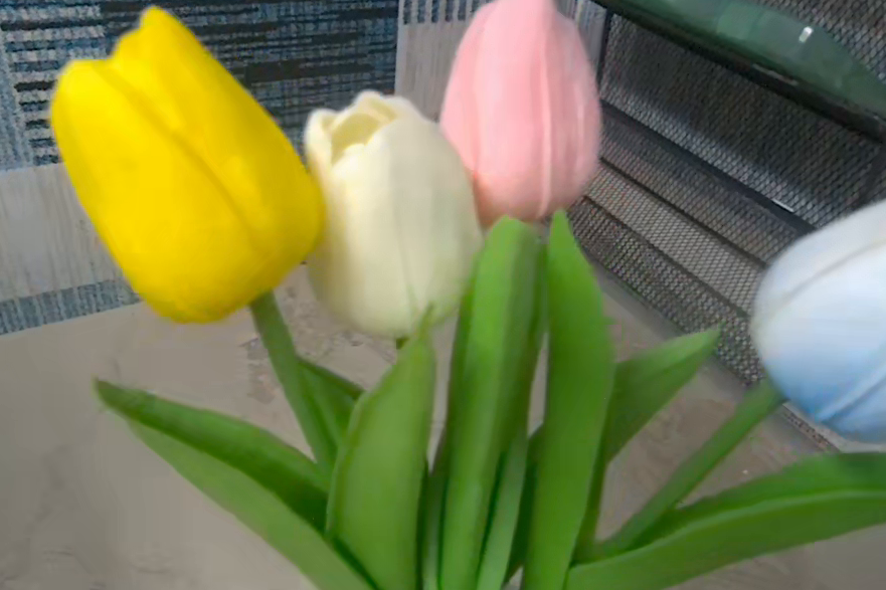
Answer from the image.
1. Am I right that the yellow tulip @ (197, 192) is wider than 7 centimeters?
no
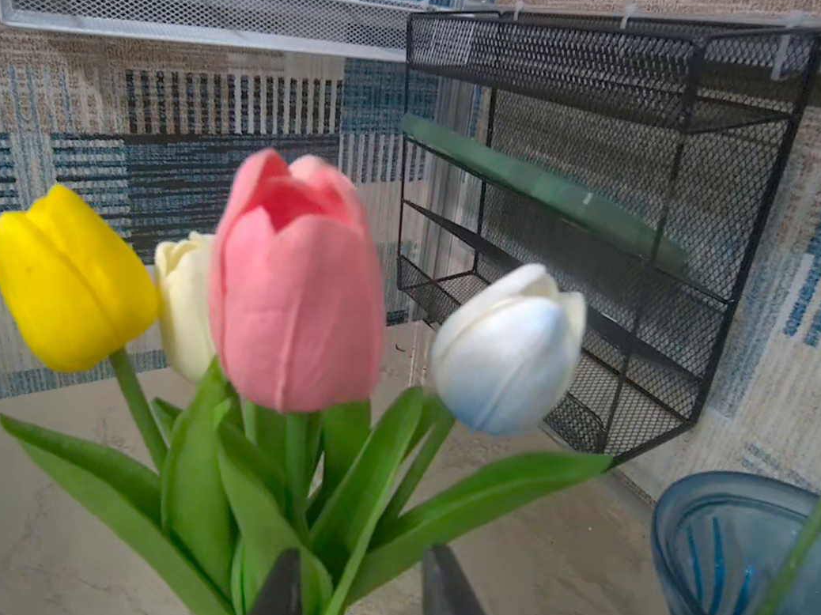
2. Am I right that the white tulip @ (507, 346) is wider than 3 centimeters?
yes
